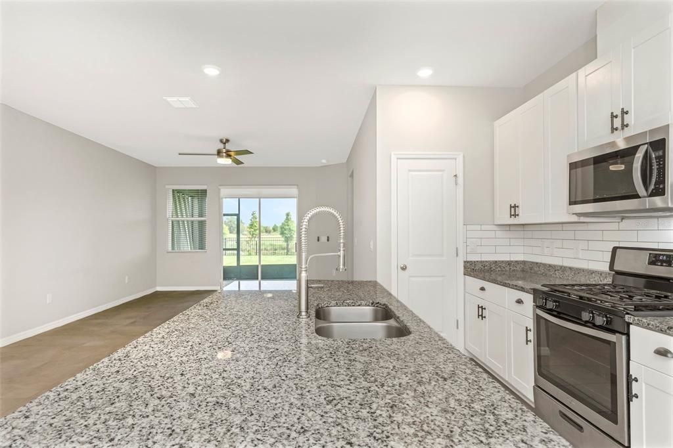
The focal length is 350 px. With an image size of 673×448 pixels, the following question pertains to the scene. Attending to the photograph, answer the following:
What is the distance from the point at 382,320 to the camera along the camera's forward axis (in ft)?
5.97

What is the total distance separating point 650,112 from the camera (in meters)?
1.80

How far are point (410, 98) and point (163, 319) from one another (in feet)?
15.1

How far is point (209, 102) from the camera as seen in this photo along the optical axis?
3.77m

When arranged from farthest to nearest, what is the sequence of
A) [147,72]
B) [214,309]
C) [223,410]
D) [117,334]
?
1. [117,334]
2. [147,72]
3. [214,309]
4. [223,410]

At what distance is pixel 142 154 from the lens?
6.47m

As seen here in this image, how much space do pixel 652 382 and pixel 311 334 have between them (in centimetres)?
145

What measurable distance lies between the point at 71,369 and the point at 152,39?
3.09 metres

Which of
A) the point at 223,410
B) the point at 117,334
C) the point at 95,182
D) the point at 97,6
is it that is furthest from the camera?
the point at 95,182

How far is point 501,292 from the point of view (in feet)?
8.79

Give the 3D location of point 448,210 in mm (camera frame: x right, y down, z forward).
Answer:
(1081, -130, 3348)

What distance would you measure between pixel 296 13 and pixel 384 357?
2116 mm

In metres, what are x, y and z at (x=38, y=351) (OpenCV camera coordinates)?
(-3.27, 1.40, 3.81)

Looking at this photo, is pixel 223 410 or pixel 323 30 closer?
pixel 223 410

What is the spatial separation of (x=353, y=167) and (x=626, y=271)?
13.6 feet

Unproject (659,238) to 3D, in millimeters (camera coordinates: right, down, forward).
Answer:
(1950, 85, 2096)

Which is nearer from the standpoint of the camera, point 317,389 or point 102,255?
point 317,389

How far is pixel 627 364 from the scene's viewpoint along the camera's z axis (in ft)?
5.18

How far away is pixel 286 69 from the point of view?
300 centimetres

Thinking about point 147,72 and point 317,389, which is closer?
point 317,389

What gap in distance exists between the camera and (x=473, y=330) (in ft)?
10.3

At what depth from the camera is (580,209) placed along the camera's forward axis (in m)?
2.27

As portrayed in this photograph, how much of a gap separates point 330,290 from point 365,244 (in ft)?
6.63
